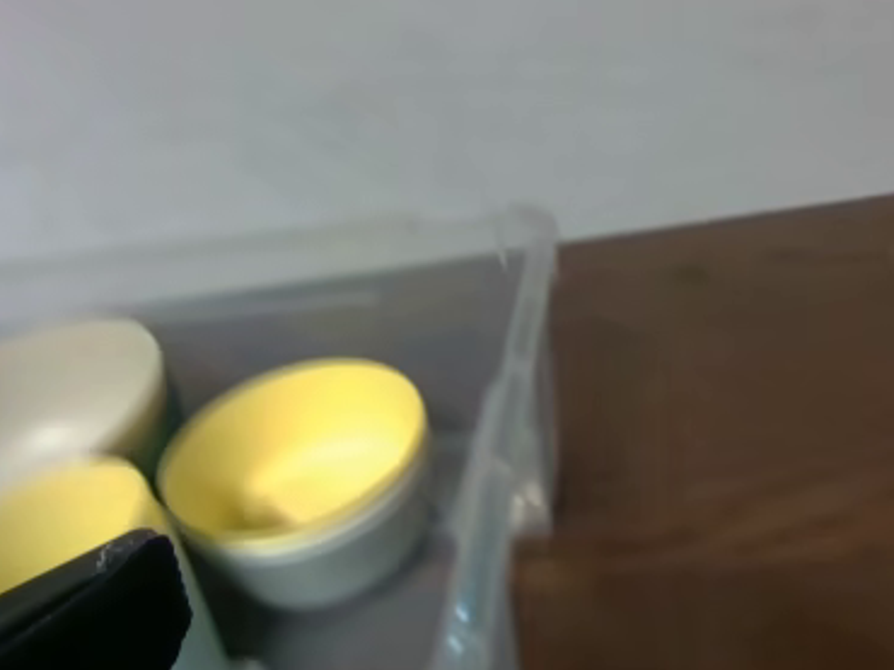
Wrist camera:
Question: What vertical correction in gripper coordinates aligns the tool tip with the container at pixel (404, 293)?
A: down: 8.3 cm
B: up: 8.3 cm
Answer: A

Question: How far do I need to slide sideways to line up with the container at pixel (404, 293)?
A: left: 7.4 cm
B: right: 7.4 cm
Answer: A

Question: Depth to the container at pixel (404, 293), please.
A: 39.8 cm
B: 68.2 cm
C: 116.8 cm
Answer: A

